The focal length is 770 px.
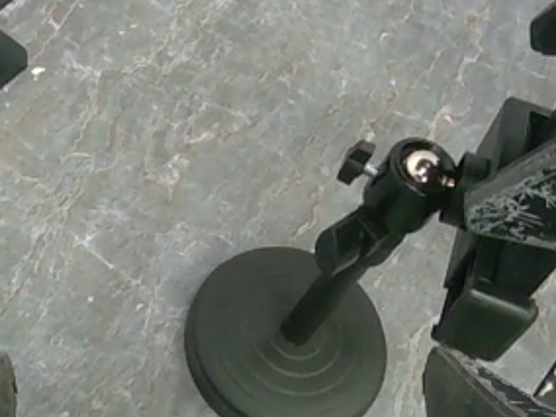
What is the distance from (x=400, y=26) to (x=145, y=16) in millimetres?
189

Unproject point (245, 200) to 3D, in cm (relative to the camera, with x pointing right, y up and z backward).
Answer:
(-2.0, 0.4, -46.5)

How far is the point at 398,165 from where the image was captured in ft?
0.89

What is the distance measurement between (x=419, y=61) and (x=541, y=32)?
0.32 meters

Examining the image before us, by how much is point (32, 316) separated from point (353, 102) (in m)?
0.26

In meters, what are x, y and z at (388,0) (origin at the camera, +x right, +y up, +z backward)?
(0.082, 0.154, -0.593)

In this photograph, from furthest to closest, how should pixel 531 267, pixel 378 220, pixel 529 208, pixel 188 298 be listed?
pixel 188 298
pixel 378 220
pixel 531 267
pixel 529 208

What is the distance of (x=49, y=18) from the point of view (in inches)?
19.45

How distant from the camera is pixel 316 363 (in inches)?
15.86

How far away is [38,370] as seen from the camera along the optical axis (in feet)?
1.23

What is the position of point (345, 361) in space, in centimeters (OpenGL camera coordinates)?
(3.6, -8.2, -41.0)

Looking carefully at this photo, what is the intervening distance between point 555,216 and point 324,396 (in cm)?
22.5

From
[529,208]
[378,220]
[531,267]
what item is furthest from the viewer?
[378,220]

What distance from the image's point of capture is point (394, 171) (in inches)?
10.70

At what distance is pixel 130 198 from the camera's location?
44.3 cm

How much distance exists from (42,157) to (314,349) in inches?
7.50

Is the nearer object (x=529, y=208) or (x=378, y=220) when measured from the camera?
(x=529, y=208)

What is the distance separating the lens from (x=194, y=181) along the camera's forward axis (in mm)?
461

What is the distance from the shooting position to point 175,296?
0.42m

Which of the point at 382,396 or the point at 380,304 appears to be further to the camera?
the point at 380,304

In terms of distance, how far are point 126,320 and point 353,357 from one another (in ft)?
0.41

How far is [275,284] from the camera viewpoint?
422 mm
